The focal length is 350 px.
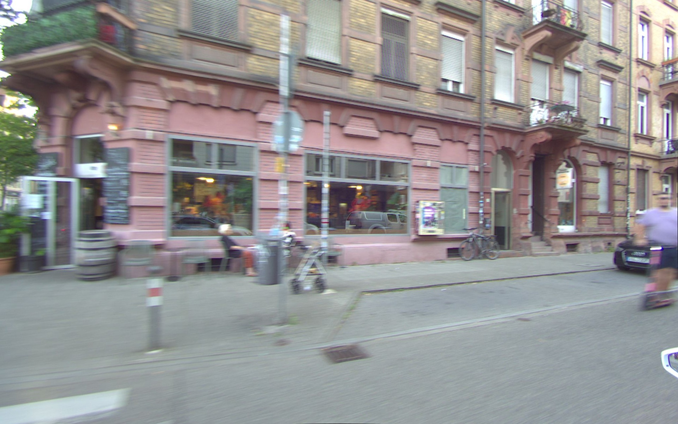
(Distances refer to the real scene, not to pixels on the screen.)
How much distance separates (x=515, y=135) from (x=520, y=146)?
51 centimetres

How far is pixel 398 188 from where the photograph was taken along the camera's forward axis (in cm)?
1121

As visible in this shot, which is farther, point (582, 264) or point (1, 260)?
point (582, 264)

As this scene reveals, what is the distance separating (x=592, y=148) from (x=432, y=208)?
9.56 meters

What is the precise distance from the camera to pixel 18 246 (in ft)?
26.1

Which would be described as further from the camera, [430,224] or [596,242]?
[596,242]

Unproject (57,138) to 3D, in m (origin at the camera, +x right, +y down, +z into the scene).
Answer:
(-6.71, -1.73, 8.19)

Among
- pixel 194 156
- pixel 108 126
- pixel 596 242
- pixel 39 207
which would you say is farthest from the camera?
pixel 596 242

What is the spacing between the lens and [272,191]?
29.0 feet

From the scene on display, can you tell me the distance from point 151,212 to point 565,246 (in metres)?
15.0

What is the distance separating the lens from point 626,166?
16439mm

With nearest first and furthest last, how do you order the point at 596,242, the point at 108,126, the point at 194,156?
the point at 108,126, the point at 194,156, the point at 596,242

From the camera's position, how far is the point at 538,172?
14.1 meters

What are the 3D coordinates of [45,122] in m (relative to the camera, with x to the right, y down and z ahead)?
(-7.07, -2.12, 8.31)

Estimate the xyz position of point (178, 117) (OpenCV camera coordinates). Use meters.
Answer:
(-3.72, -2.13, 7.96)

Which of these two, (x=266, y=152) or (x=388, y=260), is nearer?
(x=266, y=152)

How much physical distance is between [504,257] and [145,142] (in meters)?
10.8

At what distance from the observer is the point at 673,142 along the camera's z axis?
1687cm

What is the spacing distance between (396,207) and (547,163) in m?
7.17

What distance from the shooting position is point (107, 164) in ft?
24.8

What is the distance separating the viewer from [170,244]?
25.6ft

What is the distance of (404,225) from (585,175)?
9.58m

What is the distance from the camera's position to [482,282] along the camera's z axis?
7796 millimetres
